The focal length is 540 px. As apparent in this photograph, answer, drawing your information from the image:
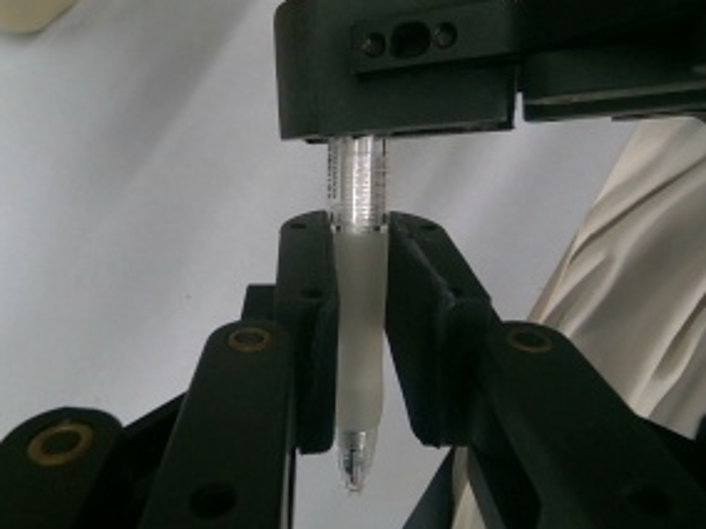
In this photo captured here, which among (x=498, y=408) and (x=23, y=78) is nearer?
(x=498, y=408)

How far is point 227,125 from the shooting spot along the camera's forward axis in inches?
8.09

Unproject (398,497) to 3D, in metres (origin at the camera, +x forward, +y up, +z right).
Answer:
(0.234, -0.100, 0.019)

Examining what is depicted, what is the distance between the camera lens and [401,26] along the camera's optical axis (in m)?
0.069

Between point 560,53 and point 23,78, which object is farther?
point 23,78

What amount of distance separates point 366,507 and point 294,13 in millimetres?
209

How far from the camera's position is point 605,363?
26.5 cm

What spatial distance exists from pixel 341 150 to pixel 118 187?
0.134 m

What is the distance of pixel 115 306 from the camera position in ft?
0.646

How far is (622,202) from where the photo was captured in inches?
10.58

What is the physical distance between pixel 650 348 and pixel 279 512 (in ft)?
0.882

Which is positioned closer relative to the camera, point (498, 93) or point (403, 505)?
point (498, 93)

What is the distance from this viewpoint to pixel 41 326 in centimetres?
19.0

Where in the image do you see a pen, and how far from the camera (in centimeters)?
(359, 329), 9.8 centimeters

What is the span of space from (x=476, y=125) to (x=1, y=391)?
0.193 m

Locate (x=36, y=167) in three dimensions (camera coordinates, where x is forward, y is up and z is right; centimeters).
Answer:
(18.6, 3.5, -11.4)

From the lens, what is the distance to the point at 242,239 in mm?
209

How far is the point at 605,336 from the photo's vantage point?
266mm
